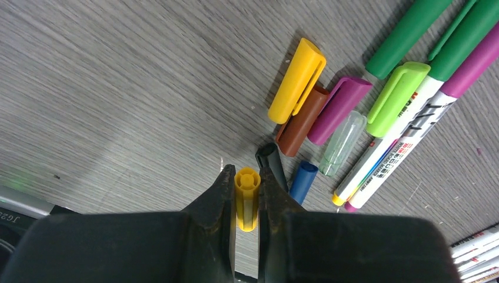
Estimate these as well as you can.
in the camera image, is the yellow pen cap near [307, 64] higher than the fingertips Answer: Yes.
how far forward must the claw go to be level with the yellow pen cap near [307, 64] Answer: Roughly 1.7 centimetres.
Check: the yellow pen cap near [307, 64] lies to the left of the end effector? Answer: No.
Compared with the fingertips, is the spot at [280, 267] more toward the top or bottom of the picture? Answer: Bottom.
